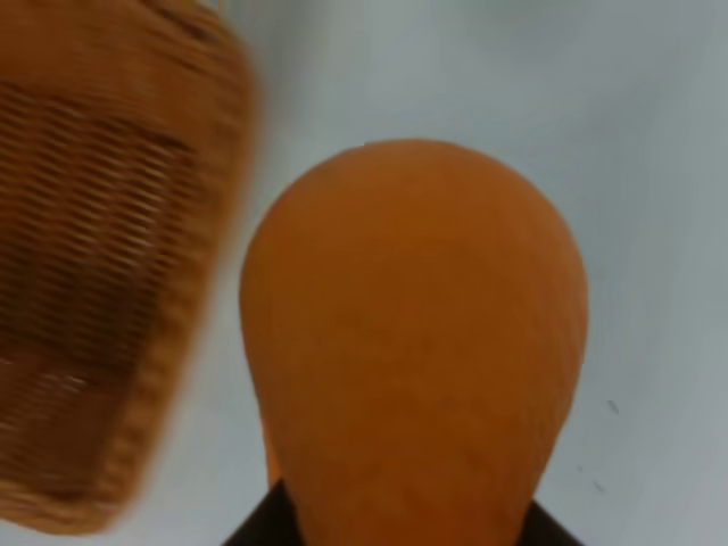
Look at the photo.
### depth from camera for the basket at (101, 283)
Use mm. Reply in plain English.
Looking through the camera, the basket at (101, 283) is about 338 mm away.

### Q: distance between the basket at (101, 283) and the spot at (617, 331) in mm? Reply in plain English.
The distance separating the basket at (101, 283) and the spot at (617, 331) is roughly 248 mm.

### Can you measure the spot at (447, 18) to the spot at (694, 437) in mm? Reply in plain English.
Going straight from the spot at (447, 18) to the spot at (694, 437) covers 225 mm.

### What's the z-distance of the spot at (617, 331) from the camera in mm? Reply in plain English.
In this image, the depth of the spot at (617, 331) is roughly 322 mm.

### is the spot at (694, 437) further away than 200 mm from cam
Yes.

